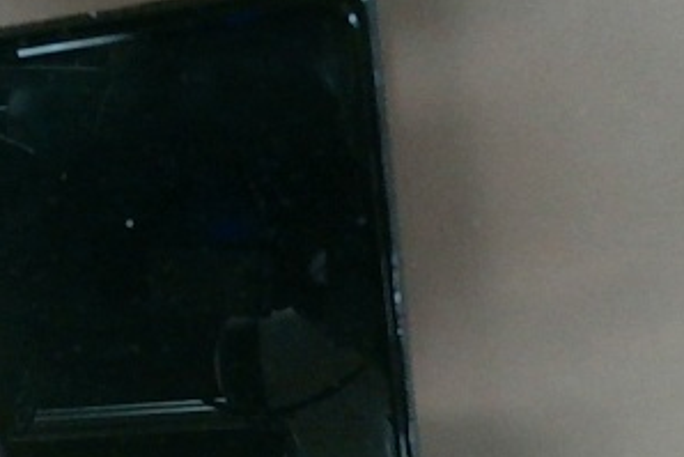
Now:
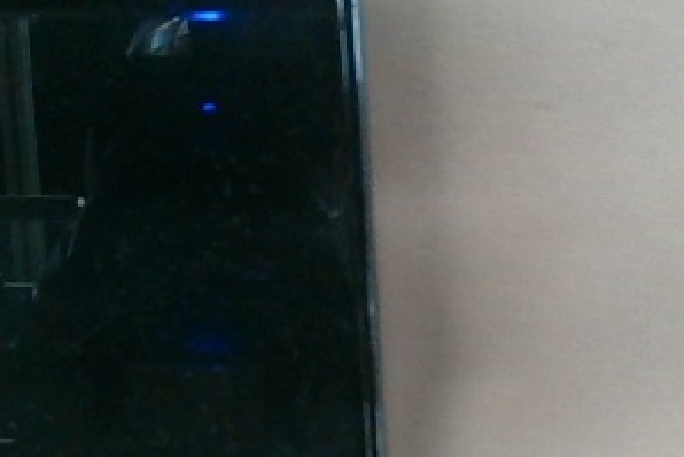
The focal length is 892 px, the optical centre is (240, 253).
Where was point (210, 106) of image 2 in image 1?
moved
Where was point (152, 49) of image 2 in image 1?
moved
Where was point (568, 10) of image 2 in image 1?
out of view
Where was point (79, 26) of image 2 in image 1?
moved
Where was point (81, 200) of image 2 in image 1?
moved
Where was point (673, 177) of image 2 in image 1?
out of view
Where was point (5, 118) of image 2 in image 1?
moved
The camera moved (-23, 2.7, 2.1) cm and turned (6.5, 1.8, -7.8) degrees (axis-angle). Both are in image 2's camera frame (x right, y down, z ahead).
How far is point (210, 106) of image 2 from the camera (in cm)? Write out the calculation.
Same point in image 1: it moved, so can't triangulate
Depth ~ 10.6 cm
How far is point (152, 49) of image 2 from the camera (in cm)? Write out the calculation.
Same point in image 1: it moved, so can't triangulate
Depth ~ 10.4 cm
